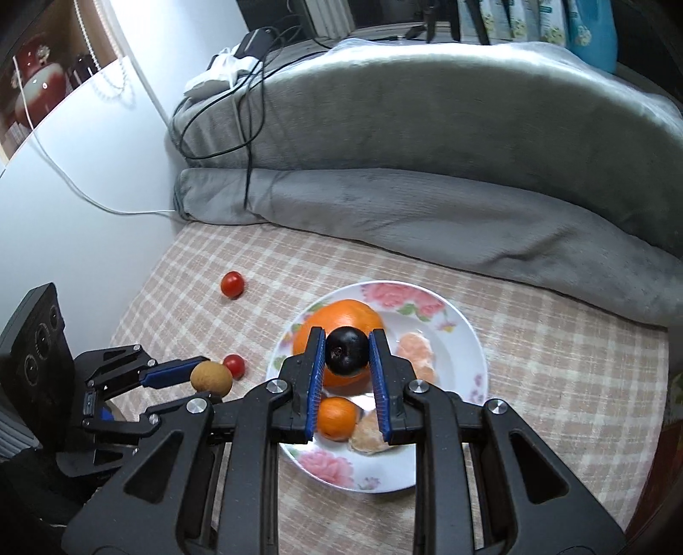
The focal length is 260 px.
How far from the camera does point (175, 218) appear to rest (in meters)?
0.473

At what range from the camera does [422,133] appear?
0.218 metres

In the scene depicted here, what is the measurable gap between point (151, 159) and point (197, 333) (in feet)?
1.197

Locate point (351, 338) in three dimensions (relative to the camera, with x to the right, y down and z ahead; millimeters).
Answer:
(4, 32, 119)

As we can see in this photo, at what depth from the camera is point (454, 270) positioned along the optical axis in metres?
0.258

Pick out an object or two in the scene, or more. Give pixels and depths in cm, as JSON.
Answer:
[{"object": "small dark fruit", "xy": [347, 351], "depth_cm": 11.6}]

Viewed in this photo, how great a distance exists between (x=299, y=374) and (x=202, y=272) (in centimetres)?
34.8

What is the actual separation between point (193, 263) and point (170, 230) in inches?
6.57

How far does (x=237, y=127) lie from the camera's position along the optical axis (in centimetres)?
31.0

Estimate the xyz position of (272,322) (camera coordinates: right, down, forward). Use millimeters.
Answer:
(-79, 59, 282)

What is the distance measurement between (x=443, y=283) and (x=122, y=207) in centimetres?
55.0

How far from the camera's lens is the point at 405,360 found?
0.312ft

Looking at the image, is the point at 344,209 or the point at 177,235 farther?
the point at 177,235

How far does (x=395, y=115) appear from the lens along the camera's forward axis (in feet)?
0.708

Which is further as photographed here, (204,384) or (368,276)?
(368,276)

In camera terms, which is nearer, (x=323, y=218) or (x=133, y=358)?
(x=133, y=358)

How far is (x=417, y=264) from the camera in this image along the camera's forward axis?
0.905 ft

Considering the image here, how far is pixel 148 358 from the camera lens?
15.4cm
